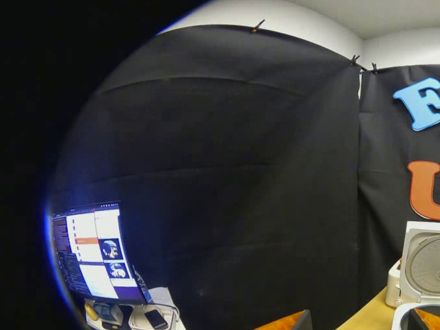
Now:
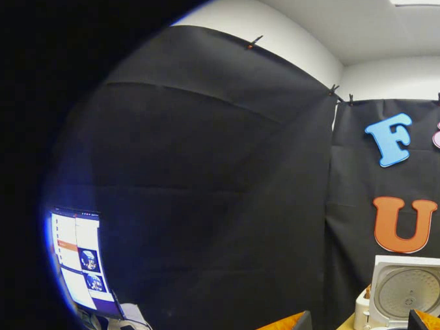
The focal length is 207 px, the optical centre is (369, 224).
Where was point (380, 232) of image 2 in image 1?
[416, 198]
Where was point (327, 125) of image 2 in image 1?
[353, 94]
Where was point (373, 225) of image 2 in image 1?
[408, 191]
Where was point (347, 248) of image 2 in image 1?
[382, 216]
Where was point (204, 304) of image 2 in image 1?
[232, 280]
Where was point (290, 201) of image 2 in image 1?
[320, 170]
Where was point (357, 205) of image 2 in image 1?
[391, 170]
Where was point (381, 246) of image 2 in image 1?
[417, 213]
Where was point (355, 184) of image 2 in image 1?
[387, 149]
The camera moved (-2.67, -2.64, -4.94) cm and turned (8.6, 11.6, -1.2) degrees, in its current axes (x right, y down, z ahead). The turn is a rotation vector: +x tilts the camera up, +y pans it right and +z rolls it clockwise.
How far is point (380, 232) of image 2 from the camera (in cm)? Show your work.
In image 1: (416, 198)
Lens distortion: small
With the camera's turn undone = (416, 198) rotated by (-8.6, -11.6, 1.2) degrees = (373, 230)
Shift in x = 373 - 380 = -7 px, too small to triangulate
Estimated depth: about 102.6 cm
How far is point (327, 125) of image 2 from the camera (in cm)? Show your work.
In image 1: (353, 94)
Lens distortion: too large to triangulate
Estimated depth: about 99.7 cm
